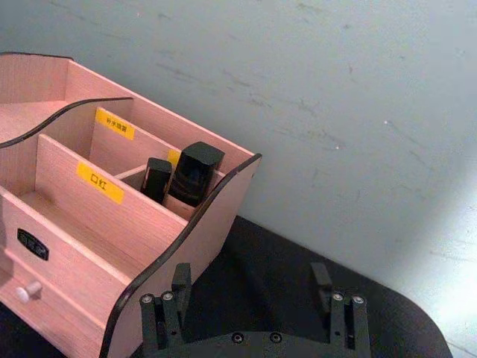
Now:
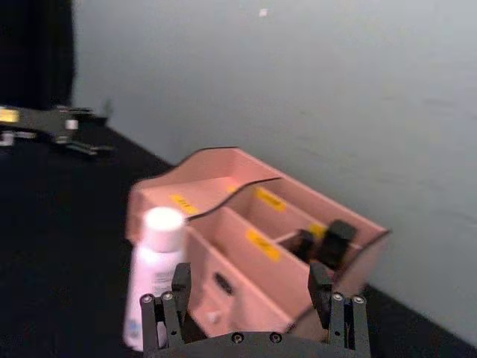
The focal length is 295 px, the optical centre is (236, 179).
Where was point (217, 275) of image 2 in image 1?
[20, 233]
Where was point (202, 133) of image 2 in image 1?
[22, 40]
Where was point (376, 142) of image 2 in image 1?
[246, 56]
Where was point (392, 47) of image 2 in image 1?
out of view
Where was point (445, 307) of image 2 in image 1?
[308, 229]
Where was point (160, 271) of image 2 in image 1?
out of view
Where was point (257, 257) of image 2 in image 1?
[95, 201]
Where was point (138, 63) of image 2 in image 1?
out of view
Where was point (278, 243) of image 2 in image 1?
[122, 179]
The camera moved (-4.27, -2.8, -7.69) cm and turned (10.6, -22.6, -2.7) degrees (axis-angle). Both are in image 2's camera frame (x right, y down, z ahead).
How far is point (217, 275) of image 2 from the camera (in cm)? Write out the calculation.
Match in image 1: (20, 233)
Lens distortion: small
Corrected for the turn = (20, 233) rotated by (-10.6, 22.6, 2.7) degrees = (156, 271)
Parallax in x = 156 − 217 = -61 px
Pixels from centre = 156 − 236 = -80 px
Depth = (focal length × move right − pixels from centre × move ahead) / parallax = (295 × (-4.27) − (-80) × (-7.69)) / (-61) = (-1259.65 − 615.2) / (-61) = -1874.85 / (-61) = 30.7 cm
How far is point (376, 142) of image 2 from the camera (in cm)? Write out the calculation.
Match in image 1: (246, 56)
Lens distortion: small
Corrected for the turn = (246, 56) rotated by (-10.6, 22.6, 2.7) degrees = (371, 111)
Parallax in y = 111 − 142 = -31 px
Pixels from centre = 111 − 179 = -68 px
Depth = (focal length × move down − pixels from centre × move ahead) / parallax = (295 × (-2.8) − (-68) × (-7.69)) / (-31) = (-826 − 522.92) / (-31) = -1348.92 / (-31) = 43.5 cm
